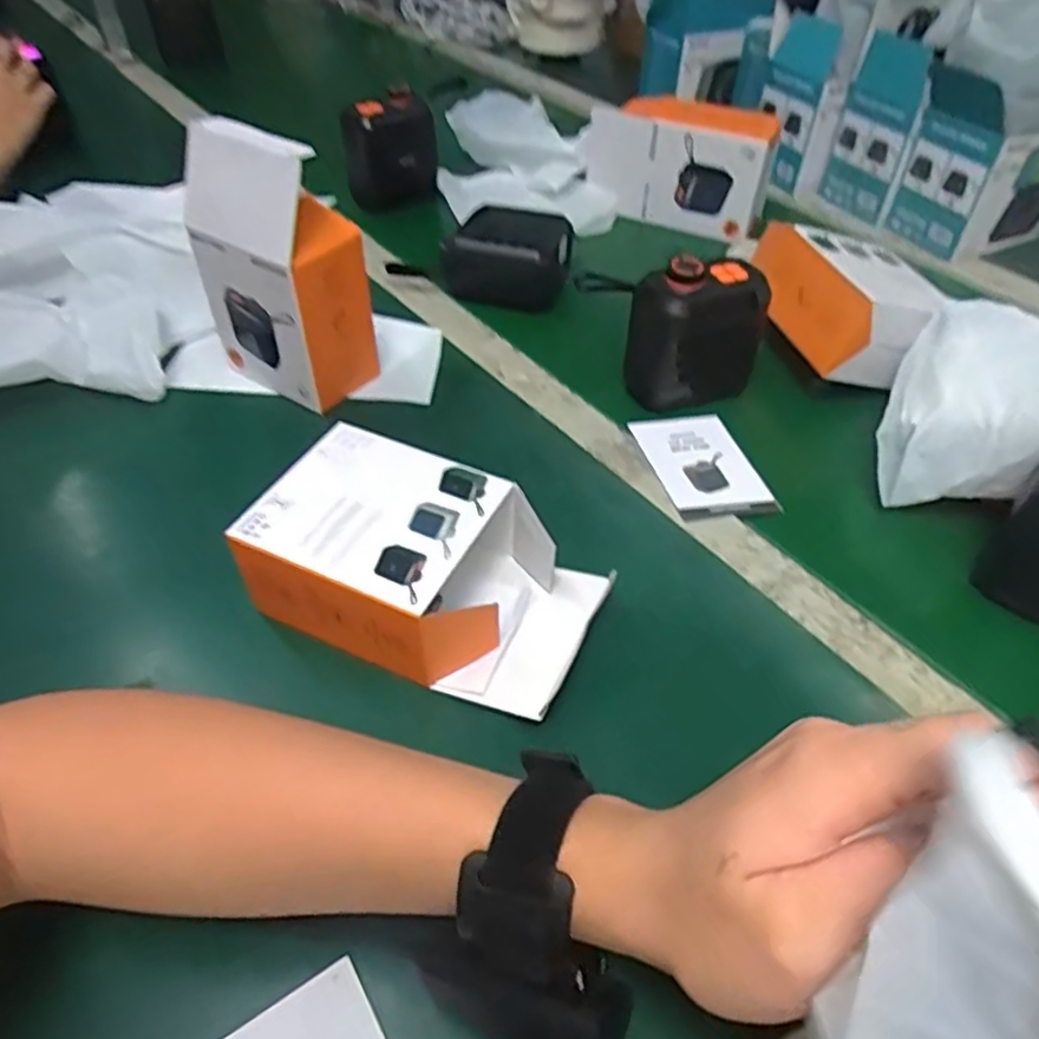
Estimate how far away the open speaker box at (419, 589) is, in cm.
38.9
